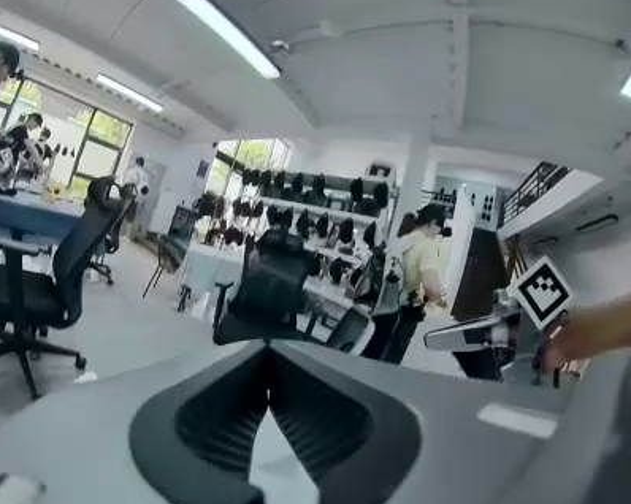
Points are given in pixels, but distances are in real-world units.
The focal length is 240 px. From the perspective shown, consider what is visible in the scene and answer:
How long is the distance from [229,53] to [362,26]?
5.142 ft

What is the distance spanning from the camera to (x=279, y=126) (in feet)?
11.919

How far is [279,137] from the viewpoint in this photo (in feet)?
12.435

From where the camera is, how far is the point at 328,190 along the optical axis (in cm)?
276.3

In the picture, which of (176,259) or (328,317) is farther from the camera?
(328,317)

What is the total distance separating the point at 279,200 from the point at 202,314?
1.617m

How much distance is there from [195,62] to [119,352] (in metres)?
3.357

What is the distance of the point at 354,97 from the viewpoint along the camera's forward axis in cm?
264.3

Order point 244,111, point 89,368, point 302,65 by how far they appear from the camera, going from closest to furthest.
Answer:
point 89,368 < point 302,65 < point 244,111

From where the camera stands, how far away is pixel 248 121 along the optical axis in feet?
12.673

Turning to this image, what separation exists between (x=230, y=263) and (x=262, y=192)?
1.205 metres

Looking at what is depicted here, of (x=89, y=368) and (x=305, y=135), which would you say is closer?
(x=89, y=368)

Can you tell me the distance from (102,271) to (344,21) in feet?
11.334

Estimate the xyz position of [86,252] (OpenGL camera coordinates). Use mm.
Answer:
(-977, -28, -749)

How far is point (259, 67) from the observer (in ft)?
6.133

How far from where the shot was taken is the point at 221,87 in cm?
284.9

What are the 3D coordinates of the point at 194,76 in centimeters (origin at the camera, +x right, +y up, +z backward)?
(-165.4, 251.2, -258.5)

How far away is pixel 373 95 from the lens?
2539 millimetres

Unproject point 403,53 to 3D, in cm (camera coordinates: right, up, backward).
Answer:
(89.4, 179.2, -176.8)

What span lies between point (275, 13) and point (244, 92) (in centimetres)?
161.6

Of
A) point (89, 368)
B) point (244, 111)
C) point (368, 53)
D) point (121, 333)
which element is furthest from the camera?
point (244, 111)

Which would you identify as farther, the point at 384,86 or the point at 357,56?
the point at 384,86

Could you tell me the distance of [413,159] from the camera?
2731mm
